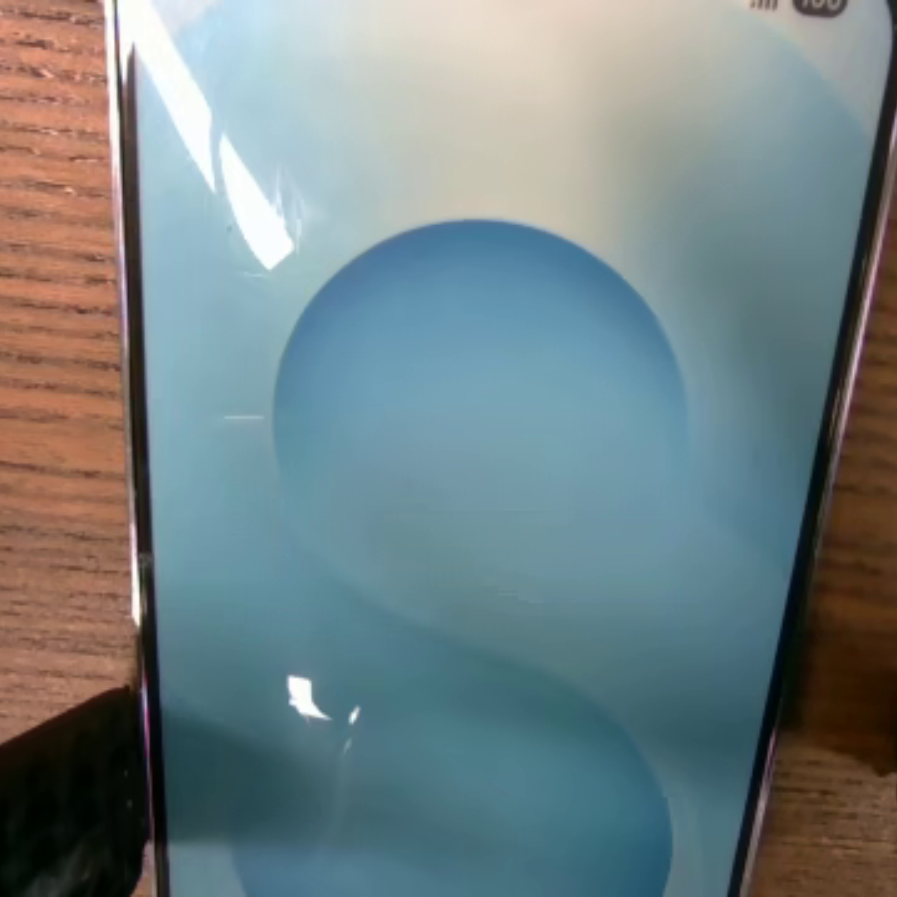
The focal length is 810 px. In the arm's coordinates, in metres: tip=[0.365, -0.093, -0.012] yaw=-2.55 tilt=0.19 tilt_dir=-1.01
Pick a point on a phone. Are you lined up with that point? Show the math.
Phone: pixel (502, 220)
Spot straight below the gripper: (536, 737)
Error right in the picture: about -0.004 m
Error up in the picture: about 0.058 m
Picture right, in the arm's axes = (cos(yaw), sin(yaw)) = (cos(-2.55), sin(-2.55)) = (-0.830, -0.558)
Picture up, in the arm's axes = (-sin(yaw), cos(yaw)) = (0.558, -0.830)
Move = error right * picture right + error up * picture up = -0.004 * (-0.830, -0.558) + 0.058 * (0.558, -0.830) = (0.036, -0.046) m
New position = tip + move = (0.365, -0.093) + (0.036, -0.046) = (0.401, -0.139) m
Distance to move = sqrt(0.036^2 + (-0.046)^2) = 0.058 m
Lined up (within 0.02 m)? 0.058 >= 0.02, so no
